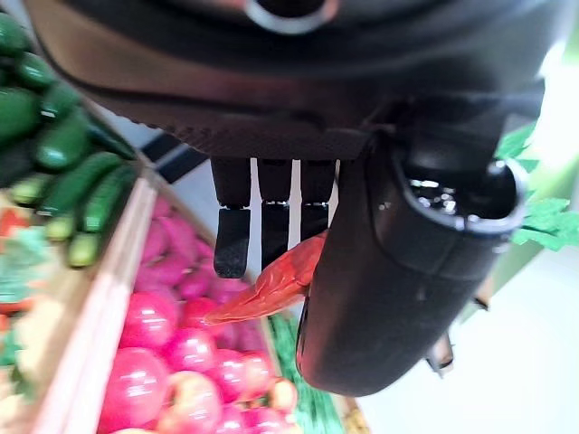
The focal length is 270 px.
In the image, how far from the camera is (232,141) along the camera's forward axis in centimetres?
6.6

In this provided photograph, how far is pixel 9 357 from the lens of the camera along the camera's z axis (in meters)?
0.186

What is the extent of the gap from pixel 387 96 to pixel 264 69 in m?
0.021

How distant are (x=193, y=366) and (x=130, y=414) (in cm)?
10.1

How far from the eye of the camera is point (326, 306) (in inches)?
3.47

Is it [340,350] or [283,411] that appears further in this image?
[283,411]

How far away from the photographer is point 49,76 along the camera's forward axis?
370 millimetres

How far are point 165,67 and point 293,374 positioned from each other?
0.620 meters

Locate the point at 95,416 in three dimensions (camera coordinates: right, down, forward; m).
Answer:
(-0.152, 0.138, 0.198)

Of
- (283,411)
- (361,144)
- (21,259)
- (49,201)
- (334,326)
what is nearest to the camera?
(361,144)

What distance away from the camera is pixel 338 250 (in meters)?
0.076

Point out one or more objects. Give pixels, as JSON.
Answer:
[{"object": "carrot", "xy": [270, 285]}]

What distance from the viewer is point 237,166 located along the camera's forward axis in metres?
0.140

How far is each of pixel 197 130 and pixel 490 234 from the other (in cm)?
6.4

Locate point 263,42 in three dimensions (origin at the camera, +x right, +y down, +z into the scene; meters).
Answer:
(-0.006, -0.028, 0.041)

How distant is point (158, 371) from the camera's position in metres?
0.265

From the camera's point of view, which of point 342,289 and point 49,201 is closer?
point 342,289

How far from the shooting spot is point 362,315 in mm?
76
